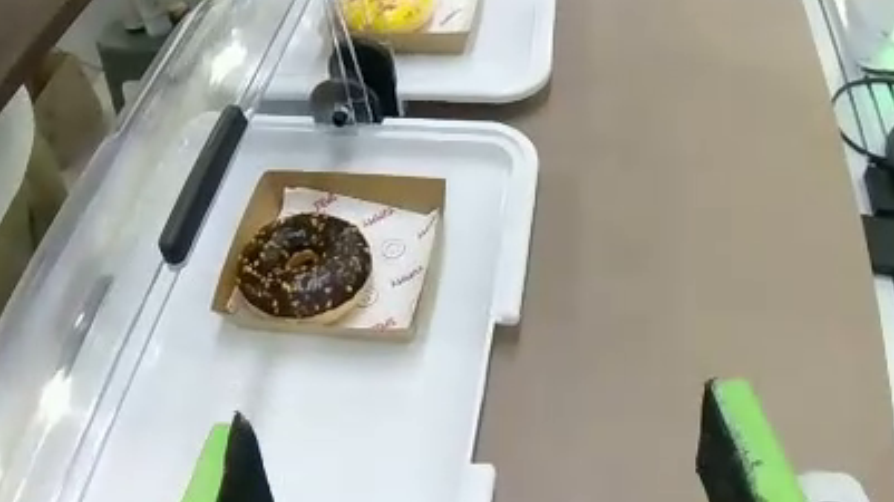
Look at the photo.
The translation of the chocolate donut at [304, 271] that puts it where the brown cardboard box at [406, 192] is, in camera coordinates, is 6.9 centimeters to the right, 5.2 centimeters up and 4.9 centimeters forward.
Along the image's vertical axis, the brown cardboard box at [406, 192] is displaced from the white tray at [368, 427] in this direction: up.
